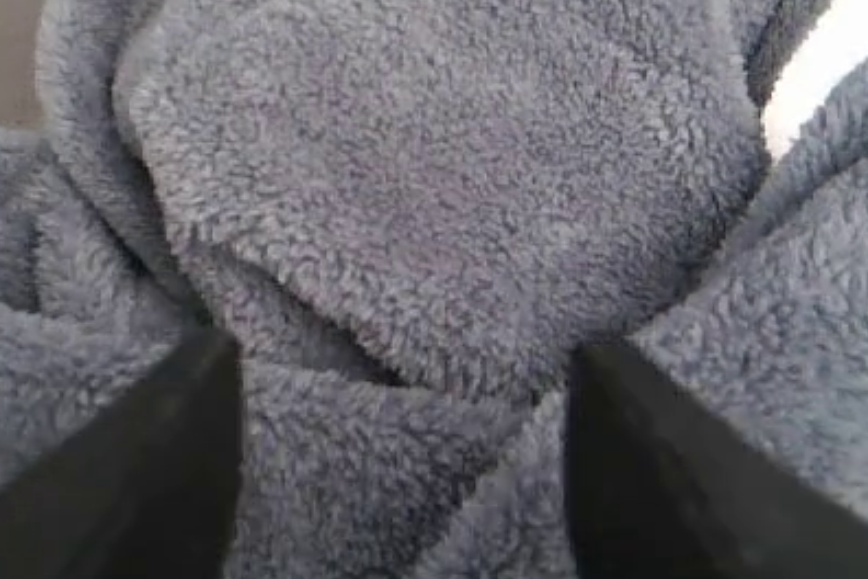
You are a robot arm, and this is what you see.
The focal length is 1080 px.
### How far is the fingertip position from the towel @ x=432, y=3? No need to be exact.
9 centimetres.

